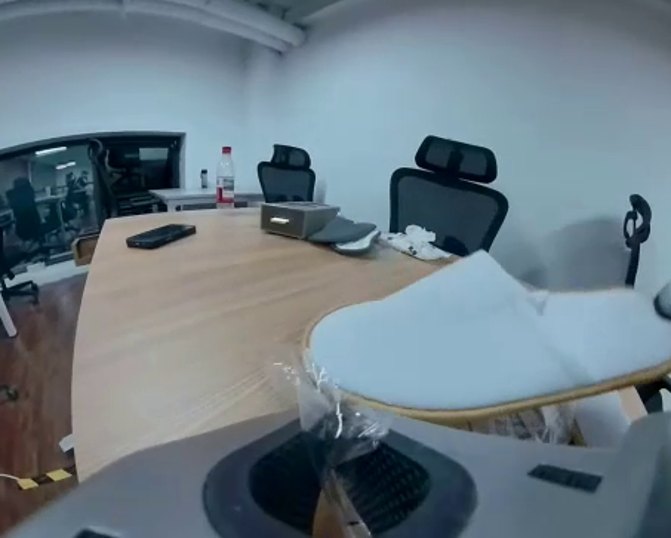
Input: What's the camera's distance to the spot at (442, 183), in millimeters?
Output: It's about 944 millimeters away.
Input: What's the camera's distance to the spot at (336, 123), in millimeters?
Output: It's about 1796 millimeters away.
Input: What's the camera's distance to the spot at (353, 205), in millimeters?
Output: It's about 1851 millimeters away.
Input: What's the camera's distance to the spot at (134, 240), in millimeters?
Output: It's about 330 millimeters away.
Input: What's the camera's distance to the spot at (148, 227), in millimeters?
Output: It's about 465 millimeters away.
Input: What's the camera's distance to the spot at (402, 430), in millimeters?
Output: It's about 76 millimeters away.
